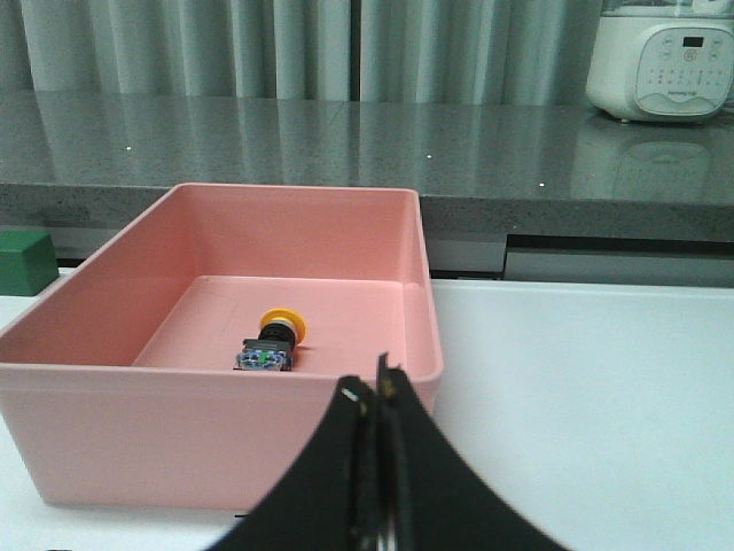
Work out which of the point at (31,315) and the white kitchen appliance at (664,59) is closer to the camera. The point at (31,315)
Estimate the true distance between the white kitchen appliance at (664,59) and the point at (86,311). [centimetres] 88.2 cm
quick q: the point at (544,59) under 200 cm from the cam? Yes
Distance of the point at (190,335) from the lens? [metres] 0.490 m
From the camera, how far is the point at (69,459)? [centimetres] 30.9 cm
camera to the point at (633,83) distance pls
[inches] 35.3 in
